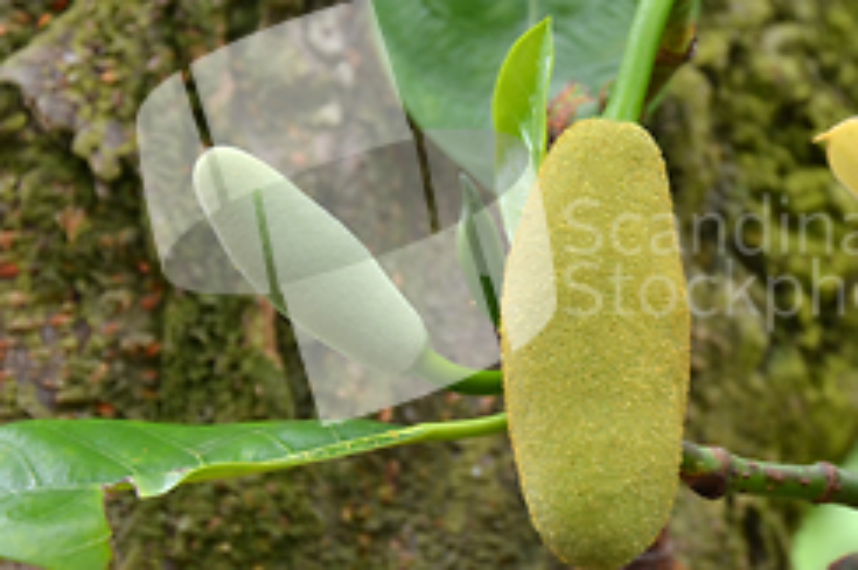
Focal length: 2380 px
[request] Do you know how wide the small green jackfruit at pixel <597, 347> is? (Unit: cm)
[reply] roughly 3.1cm
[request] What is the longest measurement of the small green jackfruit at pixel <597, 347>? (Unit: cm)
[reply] roughly 7.5cm
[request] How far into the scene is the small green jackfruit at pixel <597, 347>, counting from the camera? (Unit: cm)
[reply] roughly 39.9cm
